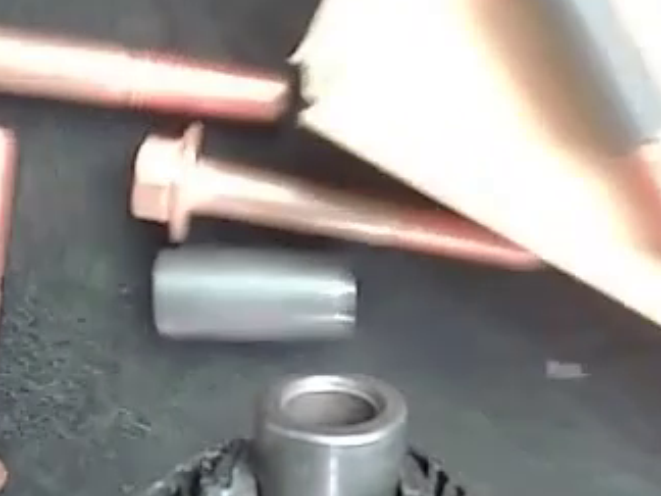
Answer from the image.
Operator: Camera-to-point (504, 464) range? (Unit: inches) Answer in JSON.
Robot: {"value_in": 7.9}
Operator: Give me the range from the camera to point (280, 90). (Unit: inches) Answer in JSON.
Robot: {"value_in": 7.1}
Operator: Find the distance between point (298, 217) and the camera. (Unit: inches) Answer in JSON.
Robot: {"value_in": 7.1}
